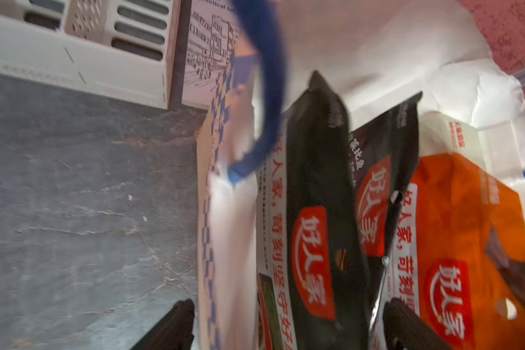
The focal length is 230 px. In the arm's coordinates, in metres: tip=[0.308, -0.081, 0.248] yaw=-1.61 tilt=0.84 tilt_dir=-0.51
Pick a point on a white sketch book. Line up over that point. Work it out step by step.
White sketch book: pixel (215, 29)
Spot straight below the gripper: (209, 266)
Offset right in the image ≈ -0.020 m, after correcting for the viewing angle (in raw pixels, the point is right of the landing spot)
Offset up in the image ≈ 0.325 m
Image right, in the arm's axes = (cos(yaw), sin(yaw)) = (cos(-1.61), sin(-1.61)) = (-0.039, -0.999)
Image up, in the arm's axes = (-sin(yaw), cos(yaw)) = (0.999, -0.039)
Move = offset right × image right + offset up × image up = -0.020 × (-0.039, -0.999) + 0.325 × (0.999, -0.039) = (0.325, 0.007) m
Target = tip + move = (0.308, -0.081) + (0.325, 0.007) = (0.633, -0.074) m
Length of the move = √(0.325² + 0.007²) = 0.325 m
Lined up to begin with (within 0.02 m)? 0.325 ≥ 0.02, so no
